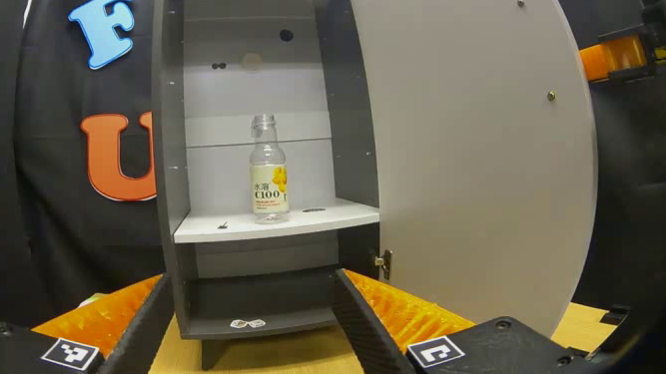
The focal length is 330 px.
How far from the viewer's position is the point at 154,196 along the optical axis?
784 mm

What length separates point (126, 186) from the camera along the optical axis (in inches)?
30.03

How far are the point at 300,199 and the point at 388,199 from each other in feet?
0.987

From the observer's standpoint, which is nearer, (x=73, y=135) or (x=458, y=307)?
(x=458, y=307)

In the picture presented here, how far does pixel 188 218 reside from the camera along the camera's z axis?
1.844ft

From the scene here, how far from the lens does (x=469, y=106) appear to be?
314 mm

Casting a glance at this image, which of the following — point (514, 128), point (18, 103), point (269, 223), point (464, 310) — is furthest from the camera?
point (18, 103)

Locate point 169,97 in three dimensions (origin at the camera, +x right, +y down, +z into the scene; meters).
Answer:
(-0.265, -0.163, 0.451)

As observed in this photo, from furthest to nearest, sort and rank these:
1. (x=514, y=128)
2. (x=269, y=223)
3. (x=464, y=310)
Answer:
1. (x=269, y=223)
2. (x=464, y=310)
3. (x=514, y=128)

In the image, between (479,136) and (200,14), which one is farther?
(200,14)

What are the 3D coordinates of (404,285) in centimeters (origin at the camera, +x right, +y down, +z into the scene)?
(11.4, 17.0, 45.9)

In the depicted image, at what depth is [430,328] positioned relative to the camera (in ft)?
0.354

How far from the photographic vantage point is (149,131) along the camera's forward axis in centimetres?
77.2

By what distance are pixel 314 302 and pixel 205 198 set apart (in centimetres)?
35.2

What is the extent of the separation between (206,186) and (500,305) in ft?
2.044

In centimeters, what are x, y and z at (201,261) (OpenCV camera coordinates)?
(-28.7, 20.4, 66.9)

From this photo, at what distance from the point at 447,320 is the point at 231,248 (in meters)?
0.641

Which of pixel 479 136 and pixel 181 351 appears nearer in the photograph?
pixel 479 136

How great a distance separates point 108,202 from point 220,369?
1.999ft

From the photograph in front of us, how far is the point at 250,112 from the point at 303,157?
6.71 inches

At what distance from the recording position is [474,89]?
0.991 feet

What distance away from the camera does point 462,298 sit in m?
0.343

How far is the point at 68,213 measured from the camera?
717 mm
